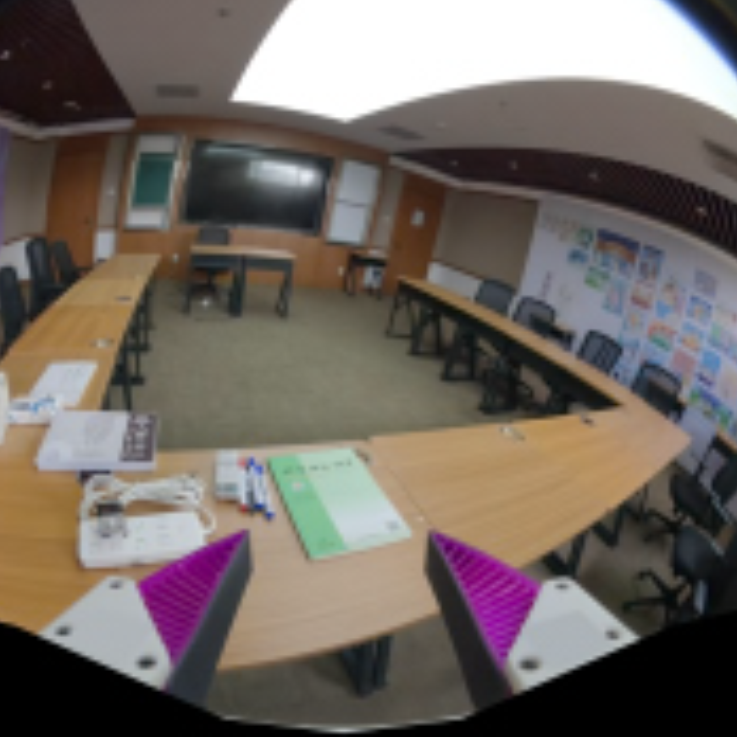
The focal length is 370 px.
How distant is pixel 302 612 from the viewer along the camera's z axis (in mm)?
457

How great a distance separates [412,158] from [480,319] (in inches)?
162.73

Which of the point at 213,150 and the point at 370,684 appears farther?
the point at 213,150

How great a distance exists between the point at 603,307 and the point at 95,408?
5.329 meters

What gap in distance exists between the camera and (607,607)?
4.418 feet

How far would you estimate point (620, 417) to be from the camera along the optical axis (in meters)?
1.705

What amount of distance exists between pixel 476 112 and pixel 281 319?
3.128 meters

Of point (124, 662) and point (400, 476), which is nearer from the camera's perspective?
point (124, 662)

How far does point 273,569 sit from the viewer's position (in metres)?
0.516

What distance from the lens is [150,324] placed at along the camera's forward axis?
3234mm

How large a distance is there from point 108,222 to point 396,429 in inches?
202.37

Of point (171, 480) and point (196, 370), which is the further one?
point (196, 370)

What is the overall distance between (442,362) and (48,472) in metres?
3.983

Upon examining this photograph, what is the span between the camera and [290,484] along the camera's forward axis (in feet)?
2.316

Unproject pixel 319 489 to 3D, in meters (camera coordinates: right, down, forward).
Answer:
(-0.097, 0.242, 0.717)

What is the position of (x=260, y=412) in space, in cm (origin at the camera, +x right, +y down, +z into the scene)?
(-69.5, 28.1, 231.6)

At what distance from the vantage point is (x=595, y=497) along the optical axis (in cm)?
92.2

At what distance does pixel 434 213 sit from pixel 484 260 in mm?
1495

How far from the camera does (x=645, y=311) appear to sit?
369.2 cm

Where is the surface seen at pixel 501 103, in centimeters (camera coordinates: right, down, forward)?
(116.1, -225.5, 234.8)

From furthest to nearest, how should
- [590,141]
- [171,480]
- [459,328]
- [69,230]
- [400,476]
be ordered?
[69,230]
[459,328]
[590,141]
[400,476]
[171,480]

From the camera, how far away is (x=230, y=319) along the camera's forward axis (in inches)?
152.62

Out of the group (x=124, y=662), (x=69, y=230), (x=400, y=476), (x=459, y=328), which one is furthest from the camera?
(x=69, y=230)
